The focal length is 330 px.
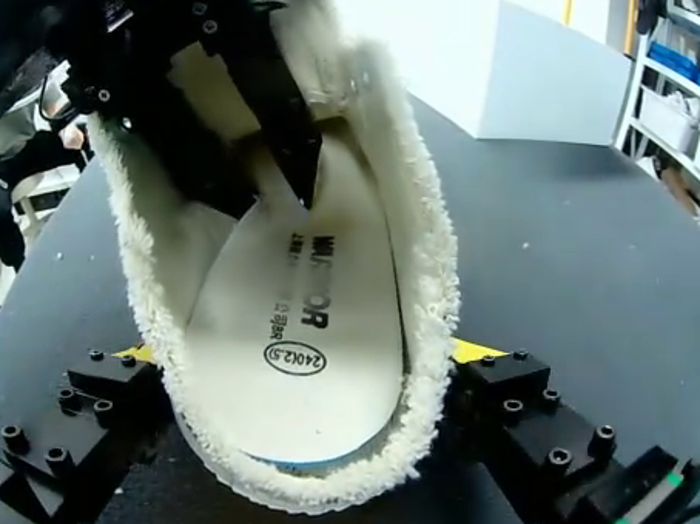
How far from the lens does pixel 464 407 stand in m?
0.078

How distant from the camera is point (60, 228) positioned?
155mm

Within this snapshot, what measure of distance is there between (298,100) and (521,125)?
0.924ft

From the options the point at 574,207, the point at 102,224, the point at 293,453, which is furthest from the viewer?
the point at 574,207

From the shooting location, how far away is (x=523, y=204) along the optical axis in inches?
8.20

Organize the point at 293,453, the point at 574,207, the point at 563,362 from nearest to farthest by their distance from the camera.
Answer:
the point at 293,453 < the point at 563,362 < the point at 574,207

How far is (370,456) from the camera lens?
71 millimetres

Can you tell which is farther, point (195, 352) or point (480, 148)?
point (480, 148)

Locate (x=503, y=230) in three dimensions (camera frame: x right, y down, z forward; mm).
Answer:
(95, -17, 185)

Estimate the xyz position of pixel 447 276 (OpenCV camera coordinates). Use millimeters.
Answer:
(25, 4, 81)

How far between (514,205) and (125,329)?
24.0 cm

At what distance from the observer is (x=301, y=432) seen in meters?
0.075

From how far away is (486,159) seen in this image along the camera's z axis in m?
0.255

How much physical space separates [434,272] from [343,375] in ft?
0.123

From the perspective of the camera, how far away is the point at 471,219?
0.190m

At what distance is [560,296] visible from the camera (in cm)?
14.8

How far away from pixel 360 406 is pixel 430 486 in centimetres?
4.5

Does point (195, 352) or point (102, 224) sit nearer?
point (195, 352)

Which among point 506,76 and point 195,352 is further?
point 506,76

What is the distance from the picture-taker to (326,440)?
7.4 cm

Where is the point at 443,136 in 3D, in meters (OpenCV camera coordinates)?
(0.090, -0.115, 0.282)

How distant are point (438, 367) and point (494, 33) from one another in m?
0.280

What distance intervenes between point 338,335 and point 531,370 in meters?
0.057
